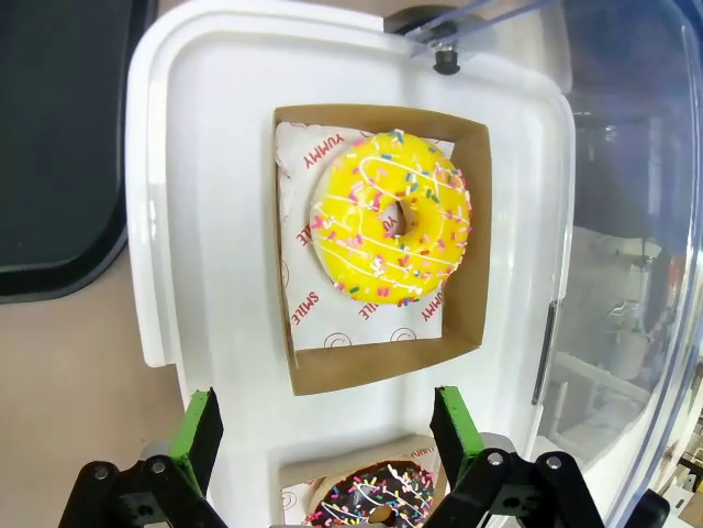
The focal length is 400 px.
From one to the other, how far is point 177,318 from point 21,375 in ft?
0.348

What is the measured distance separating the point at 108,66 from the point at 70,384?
0.173m

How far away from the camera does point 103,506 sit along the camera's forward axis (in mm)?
68

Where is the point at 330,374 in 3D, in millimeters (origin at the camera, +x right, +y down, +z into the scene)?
(-12, 57, 216)

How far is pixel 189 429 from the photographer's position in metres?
0.108

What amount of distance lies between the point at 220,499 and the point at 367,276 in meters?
0.181

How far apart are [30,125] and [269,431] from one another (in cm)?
22.6

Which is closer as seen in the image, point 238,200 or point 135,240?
point 135,240

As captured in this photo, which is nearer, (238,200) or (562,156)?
(238,200)

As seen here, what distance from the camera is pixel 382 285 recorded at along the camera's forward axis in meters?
0.206

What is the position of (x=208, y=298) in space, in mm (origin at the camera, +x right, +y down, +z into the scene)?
(-77, 14, 202)

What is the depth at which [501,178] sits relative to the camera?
27.3 centimetres

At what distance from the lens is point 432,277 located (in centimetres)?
21.6

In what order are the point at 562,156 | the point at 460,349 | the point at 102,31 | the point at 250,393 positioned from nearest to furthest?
the point at 102,31 → the point at 250,393 → the point at 460,349 → the point at 562,156

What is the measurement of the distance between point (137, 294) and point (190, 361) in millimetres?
54

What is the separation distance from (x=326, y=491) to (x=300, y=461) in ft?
0.089

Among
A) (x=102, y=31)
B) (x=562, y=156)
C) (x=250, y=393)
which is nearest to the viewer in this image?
(x=102, y=31)

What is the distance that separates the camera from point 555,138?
28.0 cm

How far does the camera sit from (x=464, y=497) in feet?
0.256

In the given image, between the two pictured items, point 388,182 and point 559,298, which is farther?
point 559,298

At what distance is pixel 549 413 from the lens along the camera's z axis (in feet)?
1.072

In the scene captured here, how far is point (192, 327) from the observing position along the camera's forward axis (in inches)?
7.90

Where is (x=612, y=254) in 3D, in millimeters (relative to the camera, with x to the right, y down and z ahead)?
(249, -17, 323)
